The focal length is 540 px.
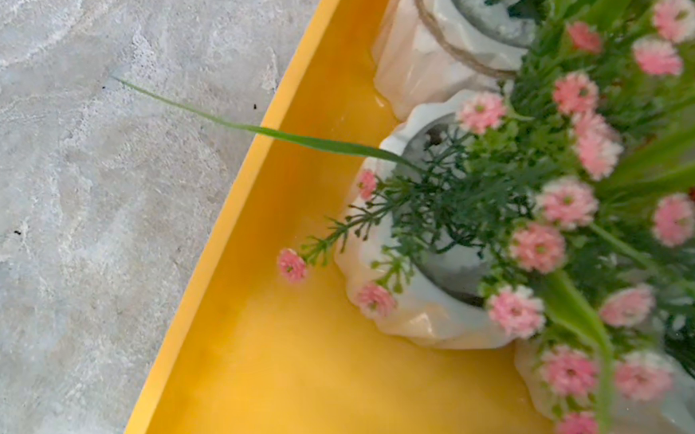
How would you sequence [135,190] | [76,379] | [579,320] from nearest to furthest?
[579,320] → [76,379] → [135,190]

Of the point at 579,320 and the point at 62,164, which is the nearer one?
the point at 579,320

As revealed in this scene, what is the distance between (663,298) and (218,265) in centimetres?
13.5

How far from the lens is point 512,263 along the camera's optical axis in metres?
0.154

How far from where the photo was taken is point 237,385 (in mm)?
269

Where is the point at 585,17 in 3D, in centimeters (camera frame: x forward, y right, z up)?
(16.7, 6.0, 5.0)

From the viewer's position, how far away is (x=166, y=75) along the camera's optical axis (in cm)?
29.7

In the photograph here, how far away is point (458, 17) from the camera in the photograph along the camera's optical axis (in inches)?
9.74

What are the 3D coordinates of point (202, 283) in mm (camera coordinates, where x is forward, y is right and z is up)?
(207, -58, -25)

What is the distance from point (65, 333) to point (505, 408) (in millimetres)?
222

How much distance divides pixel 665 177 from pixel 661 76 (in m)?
0.025

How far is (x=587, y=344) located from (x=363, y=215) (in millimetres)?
76

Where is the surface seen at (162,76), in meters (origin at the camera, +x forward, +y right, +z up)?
(0.296, -0.108, 0.077)

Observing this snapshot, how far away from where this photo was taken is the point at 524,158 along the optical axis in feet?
0.520

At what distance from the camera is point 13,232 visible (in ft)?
0.853

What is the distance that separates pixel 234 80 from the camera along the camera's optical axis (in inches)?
11.99

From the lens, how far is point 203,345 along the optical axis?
0.798ft

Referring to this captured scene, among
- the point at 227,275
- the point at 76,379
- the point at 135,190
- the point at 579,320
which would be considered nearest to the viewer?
the point at 579,320

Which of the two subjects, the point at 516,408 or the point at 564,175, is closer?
the point at 564,175

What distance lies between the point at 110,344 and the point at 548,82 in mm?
220

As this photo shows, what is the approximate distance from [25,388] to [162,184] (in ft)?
0.406

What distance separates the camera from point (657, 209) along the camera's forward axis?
15.5cm
